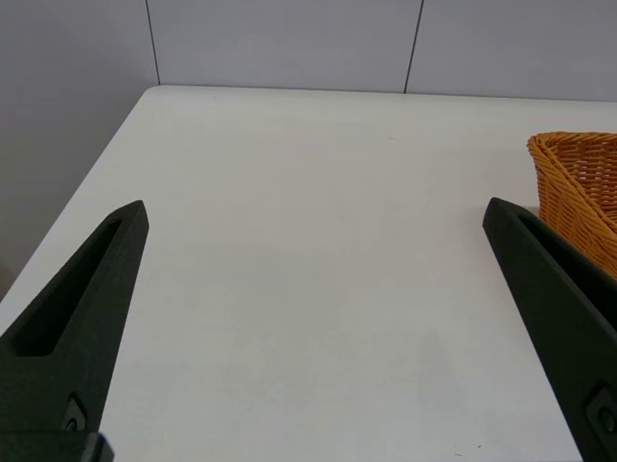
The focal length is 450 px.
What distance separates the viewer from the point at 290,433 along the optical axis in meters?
0.289

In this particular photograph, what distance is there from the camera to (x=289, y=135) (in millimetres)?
588

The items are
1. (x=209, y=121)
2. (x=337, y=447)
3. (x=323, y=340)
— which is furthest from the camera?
(x=209, y=121)

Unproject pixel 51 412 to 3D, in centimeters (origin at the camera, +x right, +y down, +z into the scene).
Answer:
(-3.9, 2.7, 6.5)

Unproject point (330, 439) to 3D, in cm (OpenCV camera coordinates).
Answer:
(1.4, 13.5, 28.9)

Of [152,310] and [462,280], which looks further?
[462,280]

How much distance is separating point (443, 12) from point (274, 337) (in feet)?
1.777

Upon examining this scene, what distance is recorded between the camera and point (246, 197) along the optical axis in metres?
0.479

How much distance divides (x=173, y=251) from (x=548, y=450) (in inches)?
12.86

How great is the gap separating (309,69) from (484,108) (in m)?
0.276

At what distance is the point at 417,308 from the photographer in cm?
38.0

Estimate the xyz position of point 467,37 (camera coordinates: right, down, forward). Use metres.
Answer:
(0.235, -0.287, 0.673)

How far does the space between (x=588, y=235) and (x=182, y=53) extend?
575mm

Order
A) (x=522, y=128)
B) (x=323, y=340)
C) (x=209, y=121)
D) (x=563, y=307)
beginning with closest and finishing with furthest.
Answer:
(x=563, y=307) → (x=323, y=340) → (x=209, y=121) → (x=522, y=128)

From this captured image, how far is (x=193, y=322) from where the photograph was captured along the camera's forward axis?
34.9cm

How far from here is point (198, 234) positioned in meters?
0.427

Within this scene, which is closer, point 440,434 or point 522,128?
point 440,434

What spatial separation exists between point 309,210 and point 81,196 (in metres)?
0.238

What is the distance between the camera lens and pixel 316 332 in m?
0.353

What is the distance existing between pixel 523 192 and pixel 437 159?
10.7 cm

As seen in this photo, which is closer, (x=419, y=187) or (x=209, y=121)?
(x=419, y=187)

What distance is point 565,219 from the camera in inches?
15.51

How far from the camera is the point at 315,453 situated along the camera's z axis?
0.281 meters
